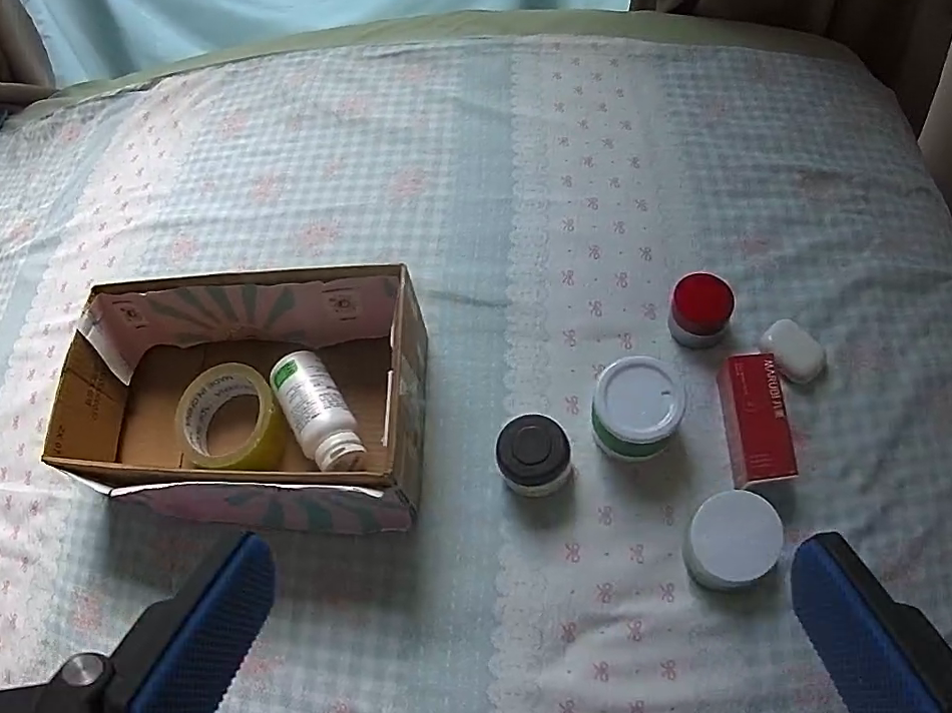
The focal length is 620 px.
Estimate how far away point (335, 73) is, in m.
0.724
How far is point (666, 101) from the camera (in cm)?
66.6
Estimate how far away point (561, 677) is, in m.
0.397
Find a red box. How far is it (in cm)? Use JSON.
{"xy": [747, 381], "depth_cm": 46.0}
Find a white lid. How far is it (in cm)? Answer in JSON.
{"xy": [640, 399], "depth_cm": 44.8}
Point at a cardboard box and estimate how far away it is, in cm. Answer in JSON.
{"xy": [145, 340], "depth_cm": 52.5}
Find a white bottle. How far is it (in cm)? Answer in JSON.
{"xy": [318, 413], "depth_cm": 45.1}
